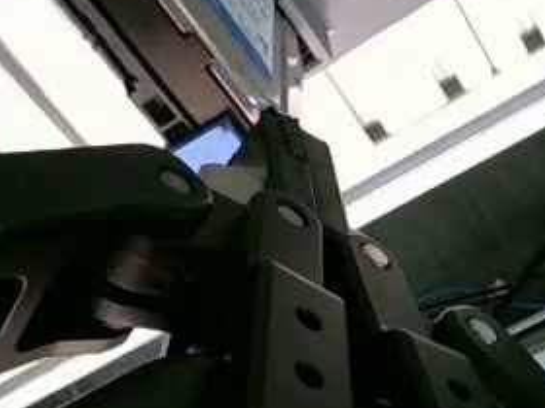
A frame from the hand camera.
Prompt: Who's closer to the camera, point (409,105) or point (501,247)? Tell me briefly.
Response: Point (409,105), it seems.

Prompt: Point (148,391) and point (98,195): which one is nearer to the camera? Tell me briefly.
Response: That's point (148,391).

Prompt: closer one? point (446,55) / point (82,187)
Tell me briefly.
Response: That's point (82,187).

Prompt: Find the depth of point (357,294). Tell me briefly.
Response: 111 mm from the camera.

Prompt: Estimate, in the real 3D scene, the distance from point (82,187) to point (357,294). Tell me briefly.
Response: roughly 41 mm

